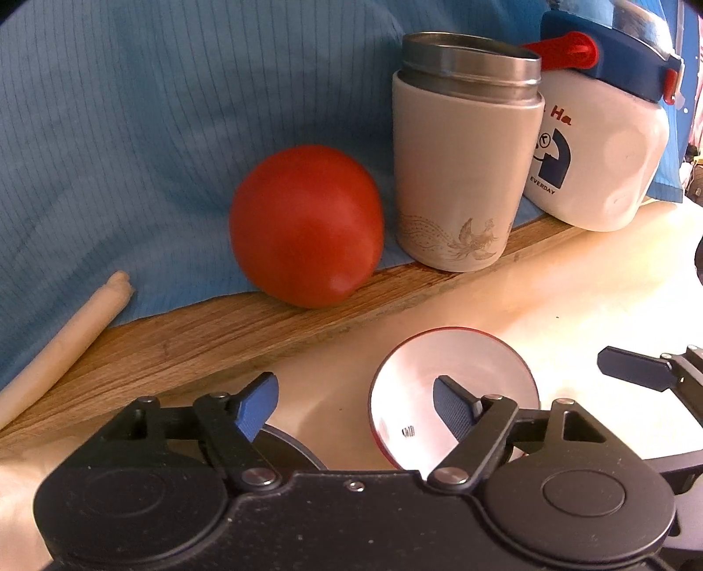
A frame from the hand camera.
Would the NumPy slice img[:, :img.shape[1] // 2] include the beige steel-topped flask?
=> no
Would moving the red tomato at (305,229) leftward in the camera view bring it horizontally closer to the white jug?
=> no
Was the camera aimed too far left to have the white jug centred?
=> yes
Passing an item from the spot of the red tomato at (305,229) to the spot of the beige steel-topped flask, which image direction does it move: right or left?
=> right
